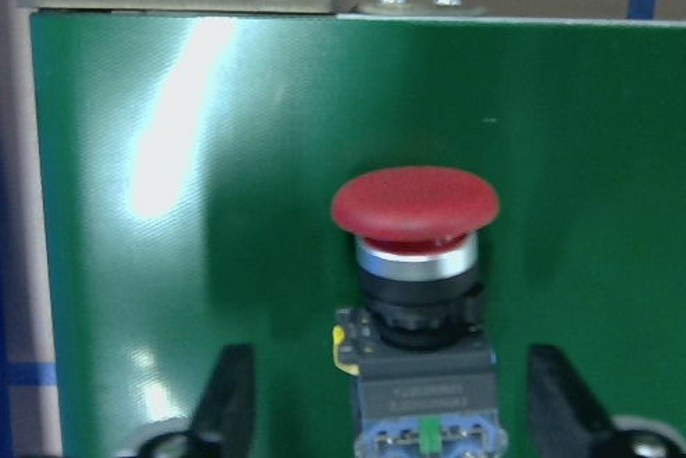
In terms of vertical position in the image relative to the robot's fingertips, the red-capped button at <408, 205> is further up.
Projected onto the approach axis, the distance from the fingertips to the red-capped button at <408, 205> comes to 0.6 cm.
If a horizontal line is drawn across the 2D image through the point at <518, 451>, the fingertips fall above it.
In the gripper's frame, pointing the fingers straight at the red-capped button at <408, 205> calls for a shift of 0.2 cm right and 4.1 cm up.
